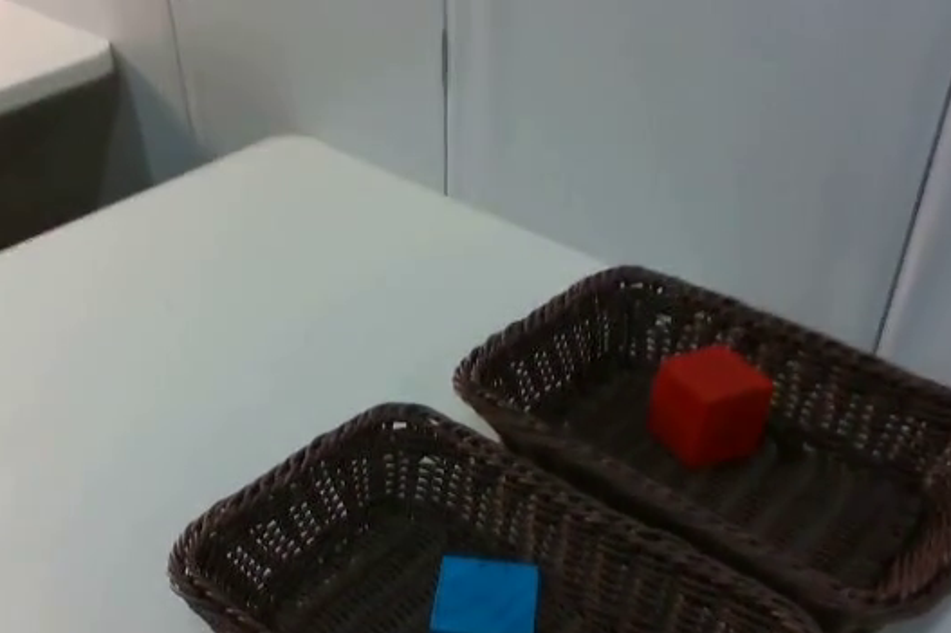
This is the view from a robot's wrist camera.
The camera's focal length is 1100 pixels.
1. If the photo is rotated 90 degrees clockwise, which ends up farther left: the blue cube @ 484,599 or the red cube @ 708,395?
The blue cube
2. If you scanned the image starting at its right edge, which would you reach last, the blue cube @ 484,599 or the red cube @ 708,395?
The blue cube
3. For the red cube @ 708,395 to come early in a sideways sweep across the picture, which side should the sweep start on, left or right?
Right
